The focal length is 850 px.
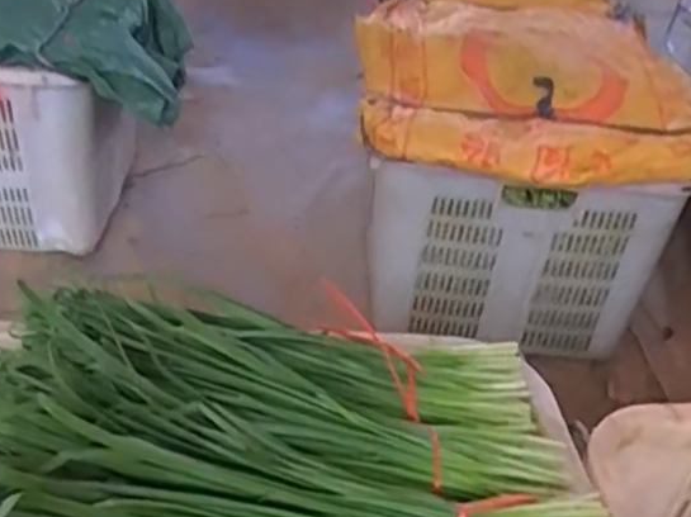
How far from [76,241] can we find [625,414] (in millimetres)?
824

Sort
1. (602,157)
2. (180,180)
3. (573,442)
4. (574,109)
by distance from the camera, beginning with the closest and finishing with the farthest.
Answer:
1. (573,442)
2. (602,157)
3. (574,109)
4. (180,180)

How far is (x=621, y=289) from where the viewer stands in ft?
4.070

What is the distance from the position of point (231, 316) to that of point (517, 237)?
0.575 meters

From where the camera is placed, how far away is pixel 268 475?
22.16 inches

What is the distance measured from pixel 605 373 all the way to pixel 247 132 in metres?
0.802

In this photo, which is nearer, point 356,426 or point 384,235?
point 356,426

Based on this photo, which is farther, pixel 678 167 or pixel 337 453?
pixel 678 167

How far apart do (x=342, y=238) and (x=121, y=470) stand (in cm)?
107.0

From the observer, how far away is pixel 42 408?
1.701 feet

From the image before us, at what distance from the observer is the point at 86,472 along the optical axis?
504mm

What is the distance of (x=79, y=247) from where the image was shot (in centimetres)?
126.0

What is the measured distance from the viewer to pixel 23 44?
3.378 feet

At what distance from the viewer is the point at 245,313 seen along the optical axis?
71.4 centimetres

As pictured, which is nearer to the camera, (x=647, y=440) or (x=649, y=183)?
(x=647, y=440)

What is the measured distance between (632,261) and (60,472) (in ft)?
3.004

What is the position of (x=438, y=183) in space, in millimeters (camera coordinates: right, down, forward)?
(117, -96, 1107)

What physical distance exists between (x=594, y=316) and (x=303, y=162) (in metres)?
0.640

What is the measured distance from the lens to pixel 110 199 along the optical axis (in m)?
1.366

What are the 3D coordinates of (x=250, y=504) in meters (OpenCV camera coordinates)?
(-0.061, 0.158, 0.538)

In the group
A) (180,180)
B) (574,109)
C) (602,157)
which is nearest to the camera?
(602,157)

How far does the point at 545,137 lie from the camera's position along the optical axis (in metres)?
1.113

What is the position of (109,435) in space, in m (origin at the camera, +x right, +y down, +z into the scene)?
(-0.149, 0.112, 0.526)
